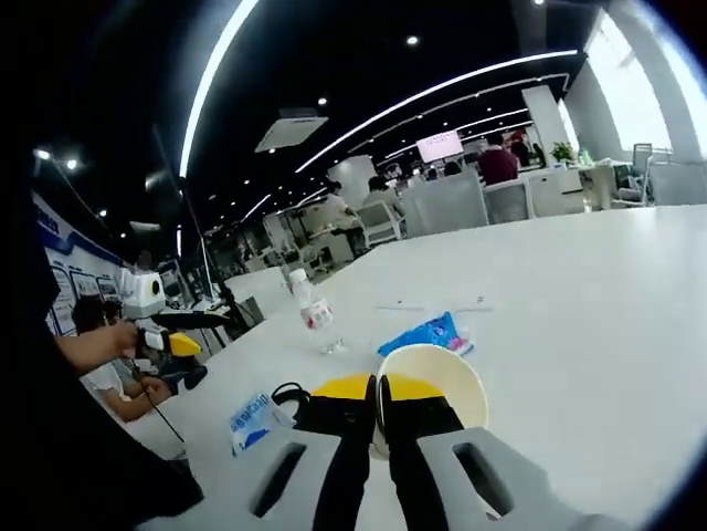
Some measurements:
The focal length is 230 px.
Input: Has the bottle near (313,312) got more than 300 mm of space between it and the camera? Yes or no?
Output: yes
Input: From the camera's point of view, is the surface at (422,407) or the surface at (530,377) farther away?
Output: The surface at (530,377) is further.
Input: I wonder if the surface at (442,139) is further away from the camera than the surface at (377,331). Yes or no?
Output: yes
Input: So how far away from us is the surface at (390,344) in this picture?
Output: 356 mm or so.
